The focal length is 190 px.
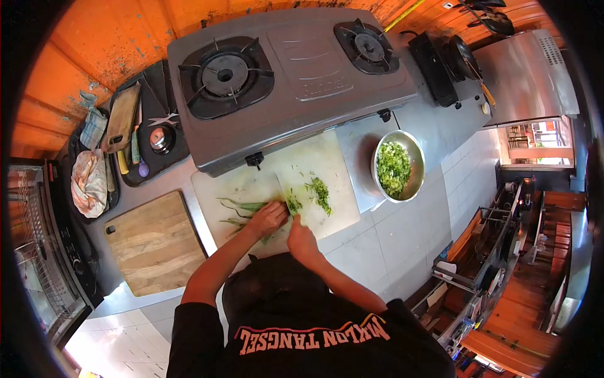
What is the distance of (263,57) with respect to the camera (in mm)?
393

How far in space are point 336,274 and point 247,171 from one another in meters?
0.359

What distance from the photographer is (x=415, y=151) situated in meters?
0.660

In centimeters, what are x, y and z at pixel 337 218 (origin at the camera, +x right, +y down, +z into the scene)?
(10.1, 9.7, 61.6)

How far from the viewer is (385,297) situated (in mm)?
1836

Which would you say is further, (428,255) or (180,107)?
(428,255)

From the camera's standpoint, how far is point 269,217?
50.2cm

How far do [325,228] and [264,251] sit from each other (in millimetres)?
207

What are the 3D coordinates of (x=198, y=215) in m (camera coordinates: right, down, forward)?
(-0.323, 0.080, 0.512)

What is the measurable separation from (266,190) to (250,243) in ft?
0.519

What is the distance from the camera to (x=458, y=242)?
6.983 ft

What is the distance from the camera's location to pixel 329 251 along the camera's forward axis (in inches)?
59.94

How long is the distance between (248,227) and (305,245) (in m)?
0.161

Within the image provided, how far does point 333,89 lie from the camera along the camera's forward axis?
1.458ft

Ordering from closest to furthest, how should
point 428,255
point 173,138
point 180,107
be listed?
point 180,107, point 173,138, point 428,255

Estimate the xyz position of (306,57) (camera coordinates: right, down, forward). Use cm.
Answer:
(0.2, -34.2, 42.3)

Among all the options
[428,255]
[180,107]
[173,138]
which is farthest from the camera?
[428,255]

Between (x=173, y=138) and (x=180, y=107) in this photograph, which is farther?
(x=173, y=138)

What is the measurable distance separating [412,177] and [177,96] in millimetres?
821

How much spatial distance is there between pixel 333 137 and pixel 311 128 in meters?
0.181

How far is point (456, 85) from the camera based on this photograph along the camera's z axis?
67.3cm

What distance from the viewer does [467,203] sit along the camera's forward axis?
2.130 meters
